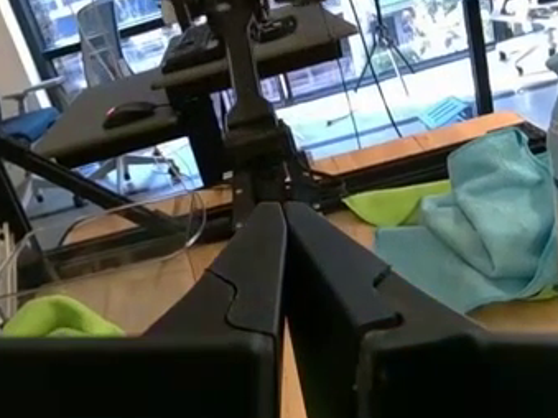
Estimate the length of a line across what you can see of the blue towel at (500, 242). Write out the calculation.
Real size ~ 13.6 cm
Endpoints: (449, 192), (547, 288)
Size in the image = sqrt((547 - 449)**2 + (288 - 192)**2) = 137 px
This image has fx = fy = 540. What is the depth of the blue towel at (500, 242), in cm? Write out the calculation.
Distance = focal length * real size / size in the image = 540 * 13.6 / 137 = 53.6 cm
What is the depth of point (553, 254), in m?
0.48
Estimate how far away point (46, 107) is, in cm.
357.2
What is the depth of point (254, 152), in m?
0.71
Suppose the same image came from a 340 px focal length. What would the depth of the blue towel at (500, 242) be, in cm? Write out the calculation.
Distance = focal length * real size / size in the image = 340 * 13.6 / 137 = 33.8 cm
